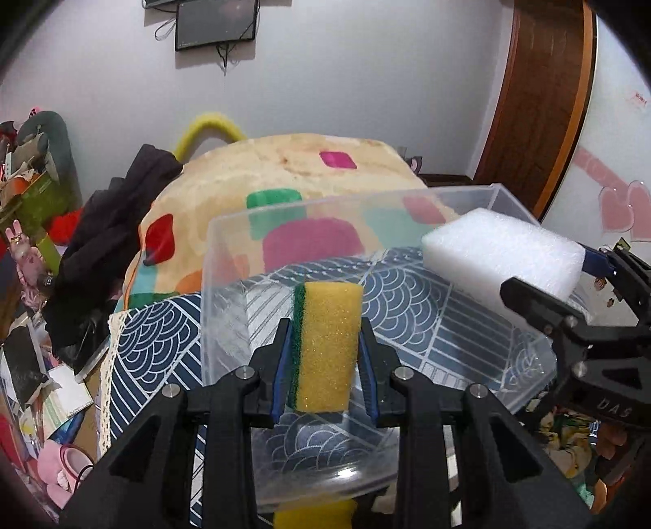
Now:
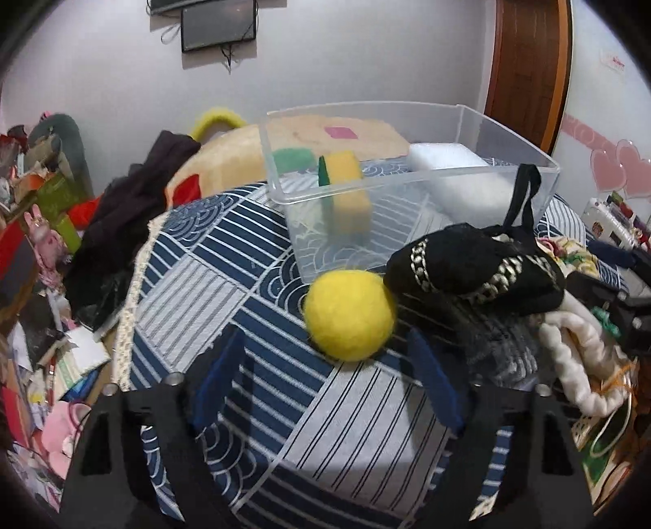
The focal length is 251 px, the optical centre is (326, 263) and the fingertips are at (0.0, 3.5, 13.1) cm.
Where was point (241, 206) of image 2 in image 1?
[199, 347]
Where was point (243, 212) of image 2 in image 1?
[201, 357]
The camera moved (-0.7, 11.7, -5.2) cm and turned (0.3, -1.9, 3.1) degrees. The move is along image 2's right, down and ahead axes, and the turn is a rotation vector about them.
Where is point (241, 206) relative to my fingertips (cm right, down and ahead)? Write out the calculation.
Same point in image 1: (199, 347)
Lens distortion: too large to triangulate
Depth by eye: about 21.3 cm
Right of the camera: about -7.6 cm
Down from the camera: about -5.1 cm
From the fingertips = (right, down, depth) - fingertips = (-7.6, -5.1, 21.3) - (0.0, 3.5, 13.1) = (-7.6, -8.6, 8.2) cm
Would closing now pinch that exact spot? no
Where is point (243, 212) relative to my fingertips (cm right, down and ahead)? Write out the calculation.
Same point in image 1: (201, 357)
Lens distortion: too large to triangulate
Depth by eye: about 20.9 cm
Right of the camera: about -7.3 cm
Down from the camera: about -4.5 cm
From the fingertips = (right, down, depth) - fingertips = (-7.3, -4.5, 20.9) - (0.0, 3.5, 13.1) = (-7.3, -8.0, 7.8) cm
Would closing now pinch that exact spot? no
